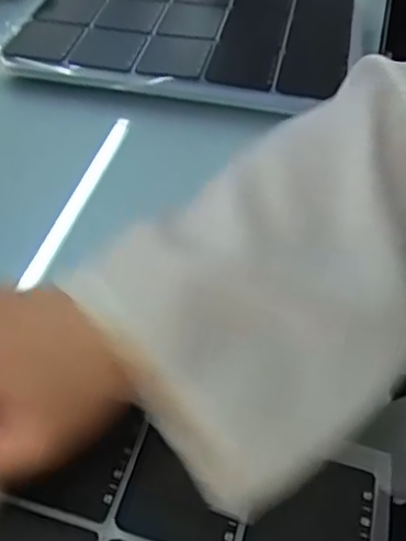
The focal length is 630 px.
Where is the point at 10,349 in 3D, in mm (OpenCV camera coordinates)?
(-72, 29, 234)

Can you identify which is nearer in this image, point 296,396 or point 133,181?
point 296,396

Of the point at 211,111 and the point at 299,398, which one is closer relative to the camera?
the point at 299,398

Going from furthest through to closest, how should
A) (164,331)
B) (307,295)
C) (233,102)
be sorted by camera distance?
(233,102) → (307,295) → (164,331)

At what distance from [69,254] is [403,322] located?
0.385 m

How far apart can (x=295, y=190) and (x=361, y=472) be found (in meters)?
0.133

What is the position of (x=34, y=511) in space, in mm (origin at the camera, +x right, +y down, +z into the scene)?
(-71, 101, 266)

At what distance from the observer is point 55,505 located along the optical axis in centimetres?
26.8

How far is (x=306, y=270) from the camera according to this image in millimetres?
277

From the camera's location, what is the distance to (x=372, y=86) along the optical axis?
317mm

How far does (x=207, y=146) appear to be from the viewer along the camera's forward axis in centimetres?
49.1

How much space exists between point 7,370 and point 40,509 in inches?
2.80

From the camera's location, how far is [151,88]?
1.493 feet

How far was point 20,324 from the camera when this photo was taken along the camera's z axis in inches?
9.32

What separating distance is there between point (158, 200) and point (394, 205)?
0.904ft

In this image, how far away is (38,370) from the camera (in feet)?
0.780

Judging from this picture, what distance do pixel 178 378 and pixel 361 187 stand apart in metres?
0.137

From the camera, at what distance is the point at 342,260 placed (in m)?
0.291

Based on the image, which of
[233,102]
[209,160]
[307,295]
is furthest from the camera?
[209,160]

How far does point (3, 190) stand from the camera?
1.413 metres

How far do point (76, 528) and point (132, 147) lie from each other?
1.058ft

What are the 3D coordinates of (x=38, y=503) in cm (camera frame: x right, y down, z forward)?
(-6.9, 9.8, 26.8)
